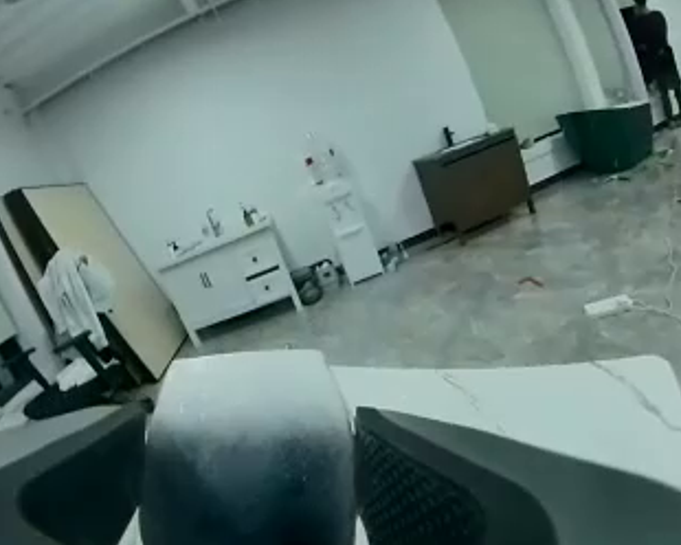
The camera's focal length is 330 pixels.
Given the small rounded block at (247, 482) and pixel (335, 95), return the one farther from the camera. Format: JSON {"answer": "pixel (335, 95)"}
